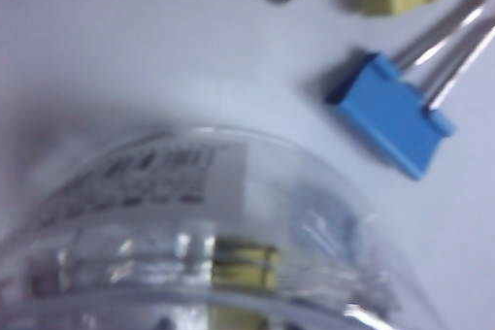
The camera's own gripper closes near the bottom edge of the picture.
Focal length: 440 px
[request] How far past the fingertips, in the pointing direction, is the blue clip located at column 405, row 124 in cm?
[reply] 2.2 cm
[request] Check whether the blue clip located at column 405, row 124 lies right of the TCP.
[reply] yep
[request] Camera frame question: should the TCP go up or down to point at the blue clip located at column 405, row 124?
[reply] up
